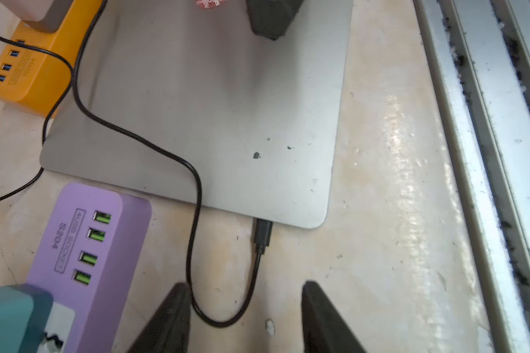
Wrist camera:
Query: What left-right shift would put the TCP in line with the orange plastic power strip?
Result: Probably 16.4 cm to the left.
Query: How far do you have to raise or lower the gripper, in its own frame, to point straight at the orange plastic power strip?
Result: 3.6 cm up.
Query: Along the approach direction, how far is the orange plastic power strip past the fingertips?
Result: 14.2 cm along the approach axis.
